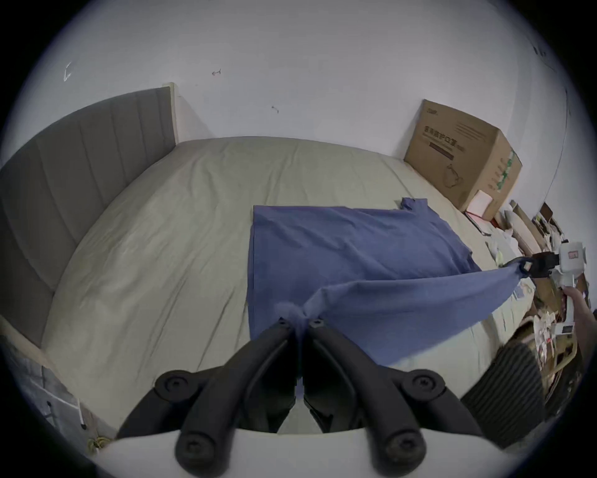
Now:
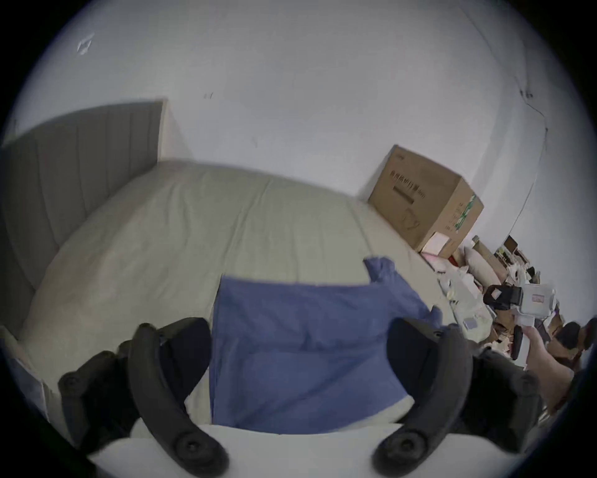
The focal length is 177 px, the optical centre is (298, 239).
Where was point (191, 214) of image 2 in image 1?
[217, 182]
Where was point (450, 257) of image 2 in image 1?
[492, 220]
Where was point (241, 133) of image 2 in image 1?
[259, 100]
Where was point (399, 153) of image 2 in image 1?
[430, 107]
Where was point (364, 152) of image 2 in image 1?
[393, 109]
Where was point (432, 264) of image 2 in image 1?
[477, 225]
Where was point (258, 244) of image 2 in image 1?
[298, 203]
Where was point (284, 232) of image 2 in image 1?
[325, 190]
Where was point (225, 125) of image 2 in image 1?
[241, 96]
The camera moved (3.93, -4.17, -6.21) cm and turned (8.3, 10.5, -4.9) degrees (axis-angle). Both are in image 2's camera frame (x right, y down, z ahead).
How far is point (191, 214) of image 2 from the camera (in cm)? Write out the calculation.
Match in image 1: (217, 182)
Lens distortion: too large to triangulate
Depth by eye: about 49.3 cm
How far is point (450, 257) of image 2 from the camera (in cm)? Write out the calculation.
Match in image 1: (492, 220)
Lens distortion: too large to triangulate
Depth by eye: about 101.0 cm
